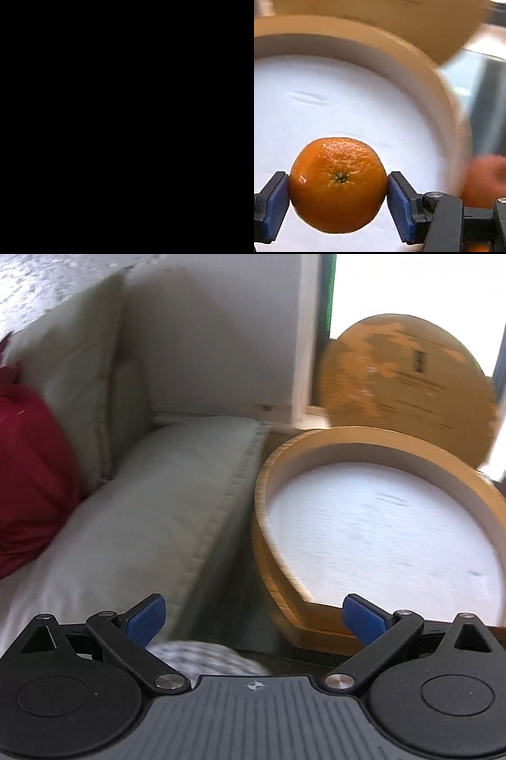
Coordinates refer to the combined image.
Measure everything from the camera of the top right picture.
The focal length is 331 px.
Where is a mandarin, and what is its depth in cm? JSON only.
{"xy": [338, 185], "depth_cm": 11.8}
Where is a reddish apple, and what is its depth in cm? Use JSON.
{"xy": [498, 185], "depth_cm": 25.8}
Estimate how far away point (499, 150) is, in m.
0.41
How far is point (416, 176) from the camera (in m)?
0.33
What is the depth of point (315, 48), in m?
0.44
